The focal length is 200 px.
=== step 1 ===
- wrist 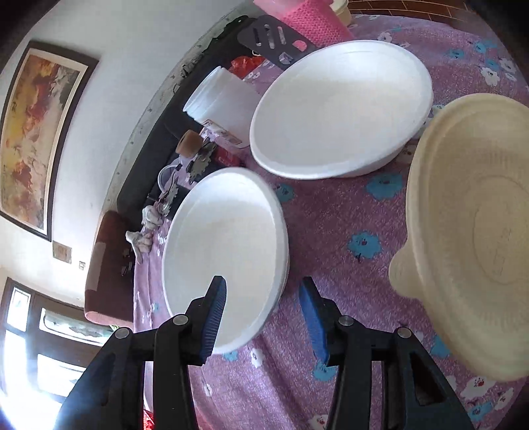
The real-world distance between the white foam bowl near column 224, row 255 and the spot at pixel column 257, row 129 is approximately 0.128 meters.
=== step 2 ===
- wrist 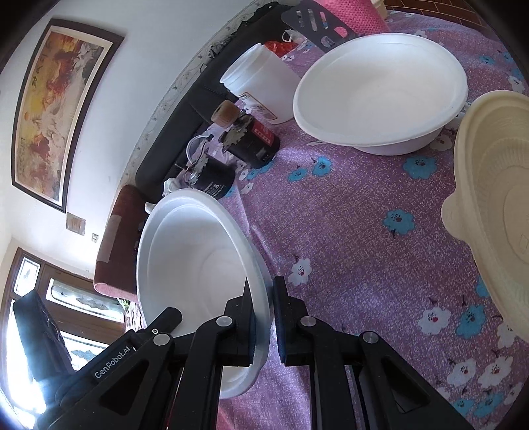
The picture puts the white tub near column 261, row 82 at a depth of 0.206 meters.
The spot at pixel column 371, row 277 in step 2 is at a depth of 0.124 meters.
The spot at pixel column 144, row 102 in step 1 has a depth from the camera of 1.104 meters.
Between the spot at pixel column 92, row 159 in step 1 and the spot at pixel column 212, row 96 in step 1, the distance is 1.705 meters.
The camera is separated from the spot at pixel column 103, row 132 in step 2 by 1.169 meters.
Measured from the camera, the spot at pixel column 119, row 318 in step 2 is 2.432 meters away.
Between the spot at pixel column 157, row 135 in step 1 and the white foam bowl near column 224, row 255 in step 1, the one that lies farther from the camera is the spot at pixel column 157, row 135 in step 1.
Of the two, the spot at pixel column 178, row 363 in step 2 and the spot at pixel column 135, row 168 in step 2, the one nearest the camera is the spot at pixel column 178, row 363 in step 2.
